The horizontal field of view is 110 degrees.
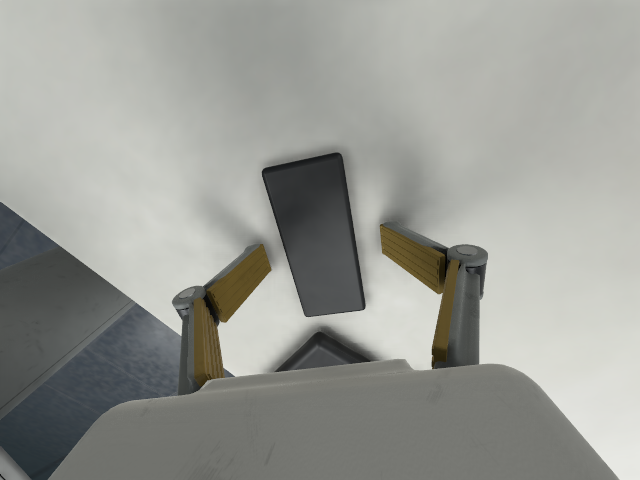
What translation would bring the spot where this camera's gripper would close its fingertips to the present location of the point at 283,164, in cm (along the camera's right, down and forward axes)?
(-2.6, -5.6, -2.5)

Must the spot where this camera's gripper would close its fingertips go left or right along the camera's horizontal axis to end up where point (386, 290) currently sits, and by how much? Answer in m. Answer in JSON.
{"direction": "right", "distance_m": 0.054}

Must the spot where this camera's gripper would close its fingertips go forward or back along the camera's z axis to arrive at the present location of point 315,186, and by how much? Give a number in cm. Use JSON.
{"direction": "back", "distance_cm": 2.2}

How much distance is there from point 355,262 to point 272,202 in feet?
0.248

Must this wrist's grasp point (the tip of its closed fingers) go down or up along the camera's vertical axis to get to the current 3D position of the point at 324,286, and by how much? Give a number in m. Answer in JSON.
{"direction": "down", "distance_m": 0.031}

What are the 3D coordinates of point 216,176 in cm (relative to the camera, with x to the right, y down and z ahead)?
(-7.2, -4.4, 15.8)

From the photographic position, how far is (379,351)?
223mm

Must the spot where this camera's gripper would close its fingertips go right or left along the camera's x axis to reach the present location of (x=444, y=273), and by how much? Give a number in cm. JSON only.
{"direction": "right", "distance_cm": 6.2}

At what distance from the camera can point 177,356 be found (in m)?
1.375

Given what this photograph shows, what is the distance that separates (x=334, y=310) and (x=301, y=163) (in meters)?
0.122

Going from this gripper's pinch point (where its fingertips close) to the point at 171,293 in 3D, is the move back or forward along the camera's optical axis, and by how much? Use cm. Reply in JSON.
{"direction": "forward", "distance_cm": 3.2}

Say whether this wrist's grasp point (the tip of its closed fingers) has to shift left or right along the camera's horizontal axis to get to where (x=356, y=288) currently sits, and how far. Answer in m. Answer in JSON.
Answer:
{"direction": "right", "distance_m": 0.027}

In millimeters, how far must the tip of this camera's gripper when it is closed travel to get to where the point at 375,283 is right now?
55

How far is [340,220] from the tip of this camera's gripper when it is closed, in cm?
2.7

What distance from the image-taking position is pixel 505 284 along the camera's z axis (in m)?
0.184

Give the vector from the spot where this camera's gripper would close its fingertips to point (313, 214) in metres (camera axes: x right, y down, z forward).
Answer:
(-0.007, -0.025, -0.014)

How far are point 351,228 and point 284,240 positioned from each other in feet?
0.164

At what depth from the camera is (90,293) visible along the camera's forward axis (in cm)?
37.3

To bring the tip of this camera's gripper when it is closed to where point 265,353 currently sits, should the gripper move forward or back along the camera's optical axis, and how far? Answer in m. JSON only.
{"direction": "forward", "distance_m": 0.059}

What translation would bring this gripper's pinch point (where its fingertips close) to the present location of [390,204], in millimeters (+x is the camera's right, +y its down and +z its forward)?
(47, -32, -12)
